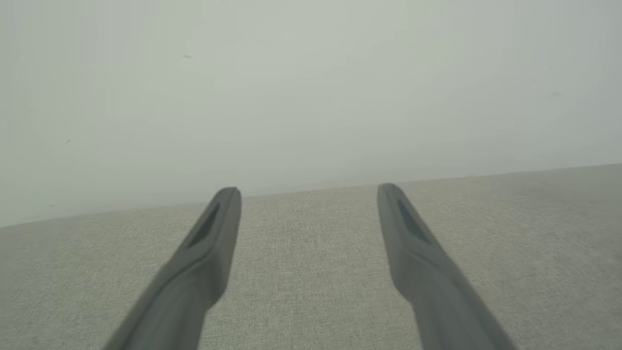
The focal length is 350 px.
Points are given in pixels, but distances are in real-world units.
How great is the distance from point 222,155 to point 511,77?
0.537 metres

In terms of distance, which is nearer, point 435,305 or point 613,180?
point 435,305

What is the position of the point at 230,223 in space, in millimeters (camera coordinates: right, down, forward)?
(-21, 13, 92)

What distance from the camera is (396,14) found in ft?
1.765

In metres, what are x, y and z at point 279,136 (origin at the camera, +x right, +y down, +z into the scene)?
(-0.054, -0.066, 0.601)

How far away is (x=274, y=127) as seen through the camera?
1.942ft

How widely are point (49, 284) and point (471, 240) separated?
39.9 centimetres

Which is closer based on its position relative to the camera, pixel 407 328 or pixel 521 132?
pixel 407 328

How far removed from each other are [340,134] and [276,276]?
35.7 cm

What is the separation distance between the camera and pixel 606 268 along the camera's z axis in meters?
0.290

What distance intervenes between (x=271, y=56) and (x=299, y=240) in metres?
0.319

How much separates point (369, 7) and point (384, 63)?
9.0cm

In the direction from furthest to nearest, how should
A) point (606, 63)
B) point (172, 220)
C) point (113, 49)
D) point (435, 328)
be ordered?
point (606, 63), point (113, 49), point (172, 220), point (435, 328)

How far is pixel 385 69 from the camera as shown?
1.881ft

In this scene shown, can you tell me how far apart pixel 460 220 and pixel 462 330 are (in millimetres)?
338

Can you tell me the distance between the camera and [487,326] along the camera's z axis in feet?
0.199

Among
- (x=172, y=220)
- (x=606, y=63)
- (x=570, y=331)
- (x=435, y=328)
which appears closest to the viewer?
(x=435, y=328)

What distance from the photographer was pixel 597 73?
62.6 cm

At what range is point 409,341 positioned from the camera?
240 mm

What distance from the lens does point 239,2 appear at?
505mm

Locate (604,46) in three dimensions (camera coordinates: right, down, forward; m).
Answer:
(0.551, -0.242, 0.604)

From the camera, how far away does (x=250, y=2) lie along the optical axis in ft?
1.663

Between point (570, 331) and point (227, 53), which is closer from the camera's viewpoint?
point (570, 331)
